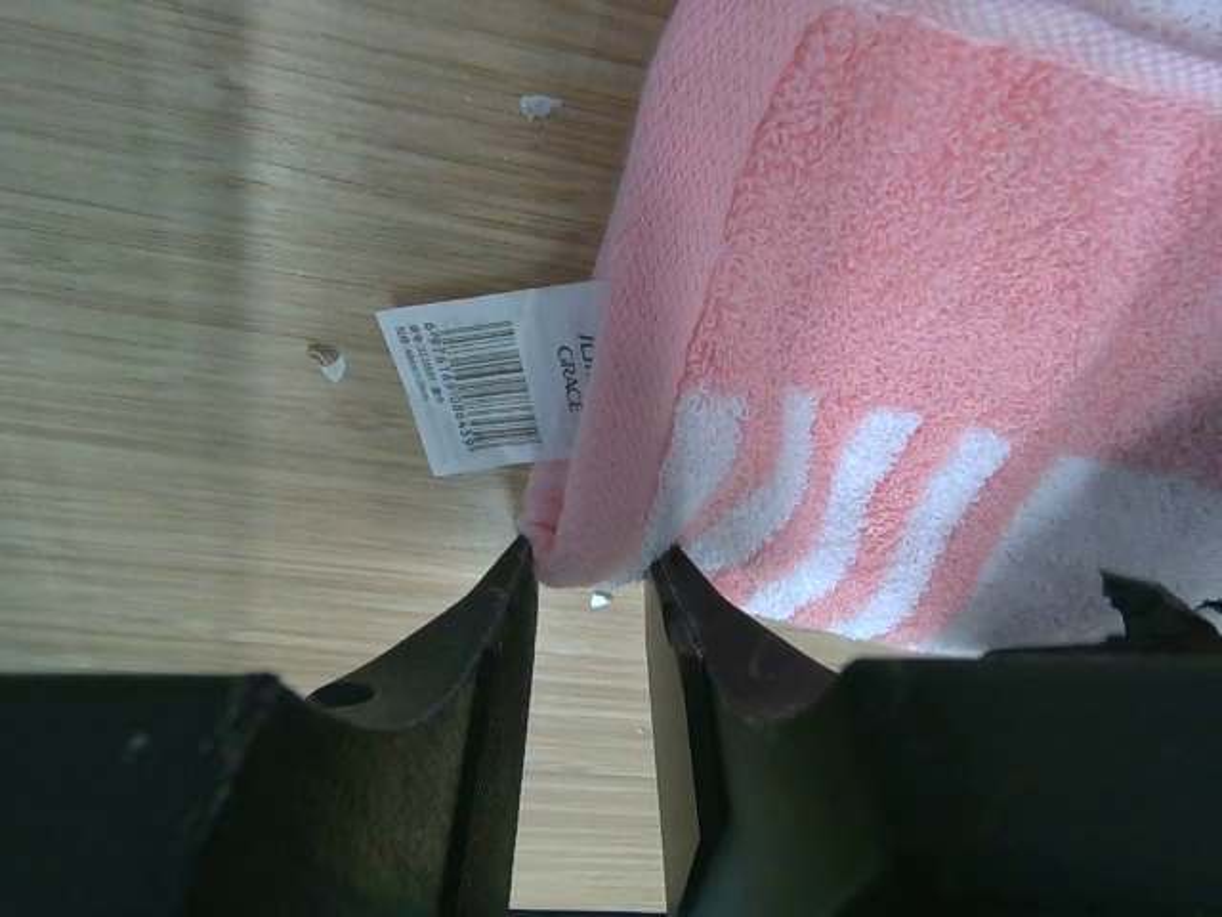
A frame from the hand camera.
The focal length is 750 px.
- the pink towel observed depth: 119mm
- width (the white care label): 31mm
